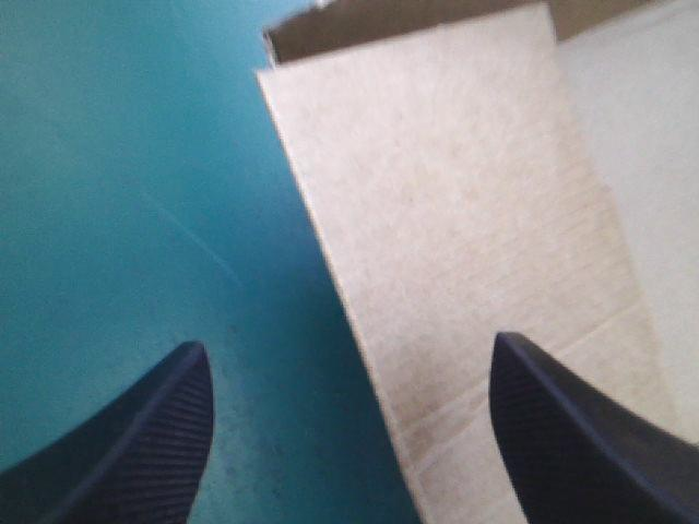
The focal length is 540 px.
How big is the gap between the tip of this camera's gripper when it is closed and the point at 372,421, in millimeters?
135

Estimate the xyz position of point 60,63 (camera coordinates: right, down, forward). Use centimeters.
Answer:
(-12.7, -7.7, 24.3)

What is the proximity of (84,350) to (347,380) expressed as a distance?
0.403 feet

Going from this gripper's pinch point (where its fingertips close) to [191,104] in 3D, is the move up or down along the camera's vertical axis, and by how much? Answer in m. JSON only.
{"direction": "up", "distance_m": 0.090}

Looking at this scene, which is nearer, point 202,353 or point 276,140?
point 202,353

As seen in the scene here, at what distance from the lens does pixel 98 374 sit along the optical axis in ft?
0.83

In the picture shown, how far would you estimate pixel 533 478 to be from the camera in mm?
97

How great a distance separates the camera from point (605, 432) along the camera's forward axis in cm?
7.7

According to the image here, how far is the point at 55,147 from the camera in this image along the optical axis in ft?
0.81

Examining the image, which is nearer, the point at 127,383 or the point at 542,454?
the point at 542,454

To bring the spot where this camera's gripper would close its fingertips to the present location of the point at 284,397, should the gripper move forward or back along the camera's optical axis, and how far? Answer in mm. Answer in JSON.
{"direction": "forward", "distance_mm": 127}

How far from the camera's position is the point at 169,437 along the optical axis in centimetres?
9.4

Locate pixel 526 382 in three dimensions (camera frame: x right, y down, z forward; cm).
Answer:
(3.3, 2.7, 9.8)

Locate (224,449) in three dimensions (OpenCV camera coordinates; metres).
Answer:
(-0.056, 0.099, 0.251)

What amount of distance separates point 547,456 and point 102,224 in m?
0.22

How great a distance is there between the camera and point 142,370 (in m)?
0.25

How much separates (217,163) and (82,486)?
0.19m

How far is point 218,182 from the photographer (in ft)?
0.80

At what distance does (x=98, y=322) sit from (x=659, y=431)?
23.5 cm

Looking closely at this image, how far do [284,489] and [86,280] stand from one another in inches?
5.21

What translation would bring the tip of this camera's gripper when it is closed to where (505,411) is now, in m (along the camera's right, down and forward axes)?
(0.030, 0.004, -0.011)

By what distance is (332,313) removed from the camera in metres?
0.24

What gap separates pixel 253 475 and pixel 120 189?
0.474 ft

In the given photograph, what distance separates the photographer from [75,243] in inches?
9.82

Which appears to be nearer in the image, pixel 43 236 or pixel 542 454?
pixel 542 454
